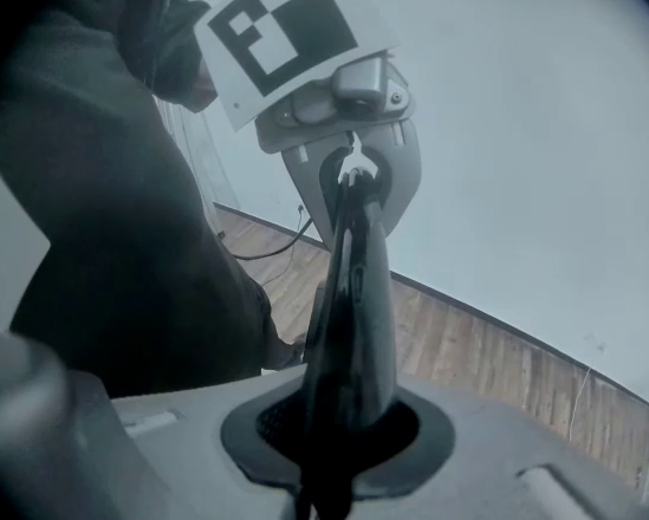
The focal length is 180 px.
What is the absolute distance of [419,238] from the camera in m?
0.87

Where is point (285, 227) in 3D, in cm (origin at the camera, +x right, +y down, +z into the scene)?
(-32.3, -27.0, 147.3)

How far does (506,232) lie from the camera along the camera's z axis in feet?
1.82

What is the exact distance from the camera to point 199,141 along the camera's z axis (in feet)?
4.17

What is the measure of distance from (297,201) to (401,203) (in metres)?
1.19

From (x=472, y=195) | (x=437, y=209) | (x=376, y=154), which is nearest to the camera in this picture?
(x=376, y=154)

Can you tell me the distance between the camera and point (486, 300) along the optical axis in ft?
2.66

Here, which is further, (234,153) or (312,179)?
(234,153)

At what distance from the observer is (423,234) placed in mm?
842

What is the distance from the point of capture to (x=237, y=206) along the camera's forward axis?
5.481 feet

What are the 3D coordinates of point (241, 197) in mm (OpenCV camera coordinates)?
(-752, -566, 1542)

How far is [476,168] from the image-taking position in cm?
50.9

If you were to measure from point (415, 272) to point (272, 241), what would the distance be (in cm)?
112.0

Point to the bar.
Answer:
[354,312]

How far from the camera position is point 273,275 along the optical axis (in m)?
1.27

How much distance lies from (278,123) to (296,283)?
114.7 cm

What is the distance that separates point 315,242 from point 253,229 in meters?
0.64

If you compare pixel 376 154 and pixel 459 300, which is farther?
pixel 459 300
